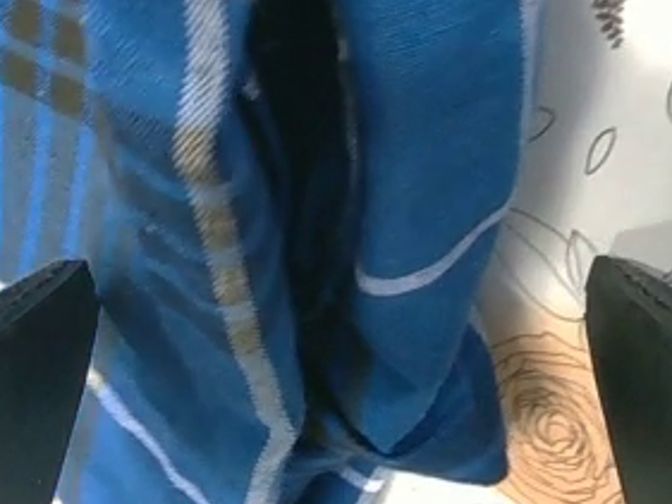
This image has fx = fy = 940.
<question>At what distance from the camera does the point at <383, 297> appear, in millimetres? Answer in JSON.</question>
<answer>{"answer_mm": 126}</answer>
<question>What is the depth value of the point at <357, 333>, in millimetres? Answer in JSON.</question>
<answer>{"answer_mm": 132}</answer>
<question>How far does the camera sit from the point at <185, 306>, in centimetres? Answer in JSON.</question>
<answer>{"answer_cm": 13.0}</answer>
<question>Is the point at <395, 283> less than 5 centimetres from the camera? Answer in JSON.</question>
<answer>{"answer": false}</answer>
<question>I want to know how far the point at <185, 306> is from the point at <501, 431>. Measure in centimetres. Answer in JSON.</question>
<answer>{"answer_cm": 6.5}</answer>
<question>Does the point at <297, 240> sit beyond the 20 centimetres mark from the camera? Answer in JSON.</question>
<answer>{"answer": false}</answer>
